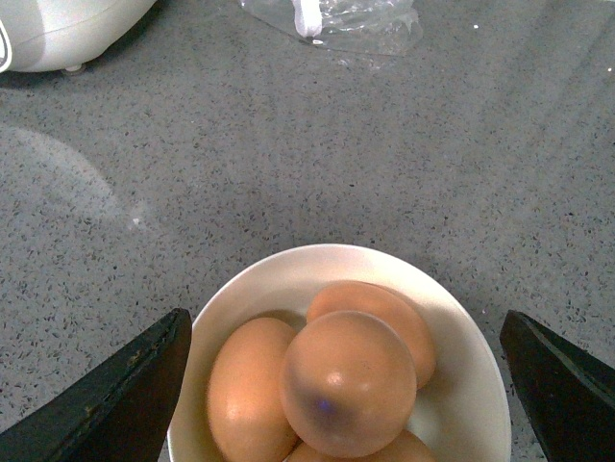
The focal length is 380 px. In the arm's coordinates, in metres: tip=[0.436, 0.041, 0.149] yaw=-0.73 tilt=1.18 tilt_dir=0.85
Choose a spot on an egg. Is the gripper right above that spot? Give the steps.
Egg: at (349, 375)
Where the gripper would land: (336, 334)
Gap right in the image ≈ 0.003 m
Gap up in the image ≈ -0.011 m
Image right, in the arm's axes = (cos(yaw), sin(yaw)) = (cos(-0.73), sin(-0.73)) = (0.745, -0.667)
Image up, in the arm's axes = (-sin(yaw), cos(yaw)) = (0.667, 0.745)
Move = gap right × image right + gap up × image up = 0.003 × (0.745, -0.667) + (-0.011) × (0.667, 0.745) = (-0.005, -0.010) m
New position = tip + move = (0.436, 0.041) + (-0.005, -0.010) = (0.431, 0.031) m
Distance to move = √((-0.005)² + (-0.010)²) = 0.011 m
Lined up (within 0.02 m)? 0.011 < 0.02, so yes
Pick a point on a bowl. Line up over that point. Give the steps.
Bowl: at (459, 418)
Where the gripper would land: (336, 334)
Gap right in the image ≈ 0.051 m
Gap up in the image ≈ -0.009 m
Image right, in the arm's axes = (cos(yaw), sin(yaw)) = (cos(-0.73), sin(-0.73)) = (0.745, -0.667)
Image up, in the arm's axes = (-sin(yaw), cos(yaw)) = (0.667, 0.745)
Move = gap right × image right + gap up × image up = 0.051 × (0.745, -0.667) + (-0.009) × (0.667, 0.745) = (0.032, -0.041) m
New position = tip + move = (0.436, 0.041) + (0.032, -0.041) = (0.468, 0.000) m
Distance to move = √(0.032² + (-0.041)²) = 0.052 m
Lined up already (within 0.02 m)? 0.052 ≥ 0.02, so no
